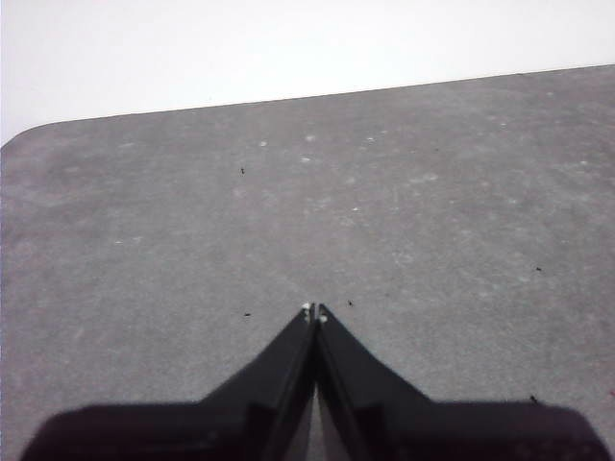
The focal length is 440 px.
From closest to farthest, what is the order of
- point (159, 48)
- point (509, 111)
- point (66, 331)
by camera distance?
1. point (66, 331)
2. point (509, 111)
3. point (159, 48)

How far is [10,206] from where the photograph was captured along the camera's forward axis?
1.568 feet

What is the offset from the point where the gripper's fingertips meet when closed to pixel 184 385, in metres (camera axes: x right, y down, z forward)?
(-0.077, 0.066, 0.130)

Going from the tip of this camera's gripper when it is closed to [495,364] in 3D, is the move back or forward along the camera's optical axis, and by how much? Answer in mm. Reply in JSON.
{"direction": "forward", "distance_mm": 128}

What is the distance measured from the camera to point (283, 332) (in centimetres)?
11.0

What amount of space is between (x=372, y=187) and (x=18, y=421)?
13.70 inches

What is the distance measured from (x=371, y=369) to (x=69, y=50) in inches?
29.53

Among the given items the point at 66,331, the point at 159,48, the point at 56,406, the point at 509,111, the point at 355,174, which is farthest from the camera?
the point at 159,48

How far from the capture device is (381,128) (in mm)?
609

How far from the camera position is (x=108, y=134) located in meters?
0.65

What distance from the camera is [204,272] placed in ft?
1.16

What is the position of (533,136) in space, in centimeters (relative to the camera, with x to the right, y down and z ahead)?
(27.5, -11.8, 55.0)

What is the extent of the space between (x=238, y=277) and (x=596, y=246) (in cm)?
28.6

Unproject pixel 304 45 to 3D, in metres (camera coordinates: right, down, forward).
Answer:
(-0.017, -0.300, 0.707)

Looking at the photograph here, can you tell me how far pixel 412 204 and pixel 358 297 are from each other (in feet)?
0.48

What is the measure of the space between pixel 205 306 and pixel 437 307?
0.17m

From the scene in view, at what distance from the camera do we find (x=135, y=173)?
1.732 ft

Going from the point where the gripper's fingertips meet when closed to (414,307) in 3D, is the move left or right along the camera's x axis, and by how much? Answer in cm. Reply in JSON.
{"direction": "right", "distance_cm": 7.0}

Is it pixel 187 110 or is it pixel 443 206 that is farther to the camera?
pixel 187 110

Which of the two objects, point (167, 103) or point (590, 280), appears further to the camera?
point (167, 103)

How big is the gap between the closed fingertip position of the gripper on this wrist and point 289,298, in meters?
0.19

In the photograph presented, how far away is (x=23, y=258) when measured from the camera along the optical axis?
388mm

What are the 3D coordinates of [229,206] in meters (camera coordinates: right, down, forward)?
(-0.087, -0.025, 0.443)

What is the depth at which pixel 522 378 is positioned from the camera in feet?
0.82

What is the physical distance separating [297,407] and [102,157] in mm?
575

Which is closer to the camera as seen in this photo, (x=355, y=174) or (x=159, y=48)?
(x=355, y=174)

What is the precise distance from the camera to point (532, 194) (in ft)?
1.40
